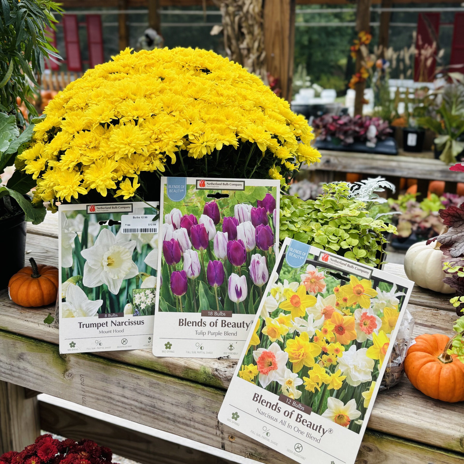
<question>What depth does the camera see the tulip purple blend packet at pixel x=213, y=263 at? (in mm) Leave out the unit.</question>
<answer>1080</answer>
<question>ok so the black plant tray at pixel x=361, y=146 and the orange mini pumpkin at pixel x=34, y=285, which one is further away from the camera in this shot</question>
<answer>black plant tray</answer>
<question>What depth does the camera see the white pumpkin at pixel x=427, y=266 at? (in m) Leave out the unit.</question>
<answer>1.232</answer>
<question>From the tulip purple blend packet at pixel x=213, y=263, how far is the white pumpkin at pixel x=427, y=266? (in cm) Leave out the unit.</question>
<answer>39.5</answer>
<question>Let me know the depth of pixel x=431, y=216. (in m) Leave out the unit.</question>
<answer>2.666</answer>
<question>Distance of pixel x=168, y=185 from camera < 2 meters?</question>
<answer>Yep</answer>
